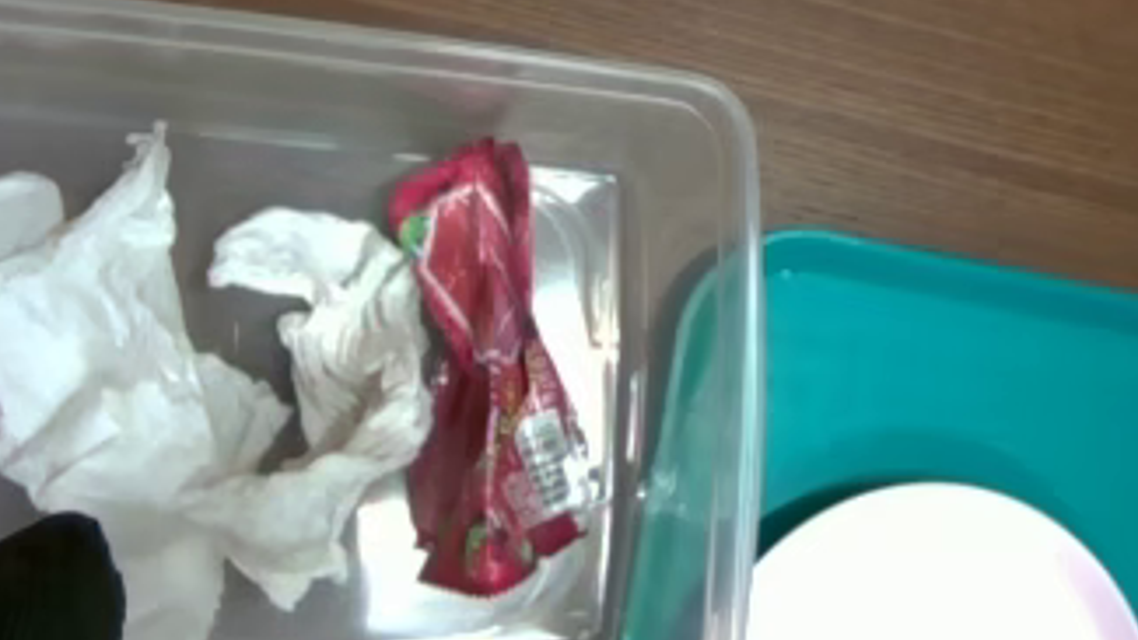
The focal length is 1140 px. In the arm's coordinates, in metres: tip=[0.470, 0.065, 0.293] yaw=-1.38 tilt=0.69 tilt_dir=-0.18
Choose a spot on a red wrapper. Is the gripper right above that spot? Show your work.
Red wrapper: at (495, 484)
Where the gripper would land: (419, 434)
Error right in the picture ≈ 0.023 m
Error up in the picture ≈ -0.016 m
Picture right, in the arm's axes = (cos(yaw), sin(yaw)) = (cos(-1.38), sin(-1.38)) = (0.190, -0.982)
Picture up, in the arm's axes = (-sin(yaw), cos(yaw)) = (0.982, 0.190)
Move = error right × picture right + error up × picture up = 0.023 × (0.190, -0.982) + (-0.016) × (0.982, 0.190) = (-0.011, -0.026) m
Target = tip + move = (0.470, 0.065) + (-0.011, -0.026) = (0.459, 0.039) m
Distance to move = √((-0.011)² + (-0.026)²) = 0.028 m
Lined up (within 0.02 m)? 0.028 ≥ 0.02, so no
